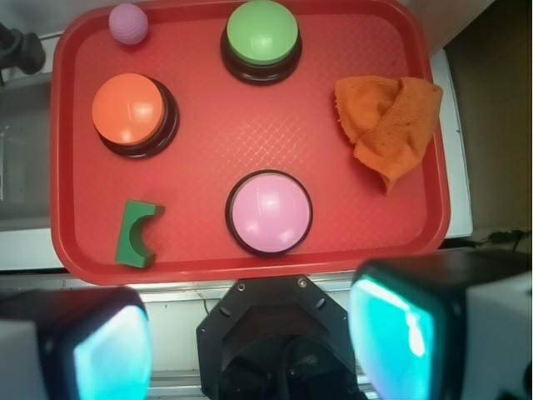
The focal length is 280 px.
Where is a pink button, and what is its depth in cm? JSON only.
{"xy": [270, 213], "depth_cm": 25.4}
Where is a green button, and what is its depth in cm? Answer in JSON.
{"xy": [262, 32], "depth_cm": 26.3}
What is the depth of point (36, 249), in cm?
28.9
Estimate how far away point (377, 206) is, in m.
0.290
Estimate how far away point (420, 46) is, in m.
0.287
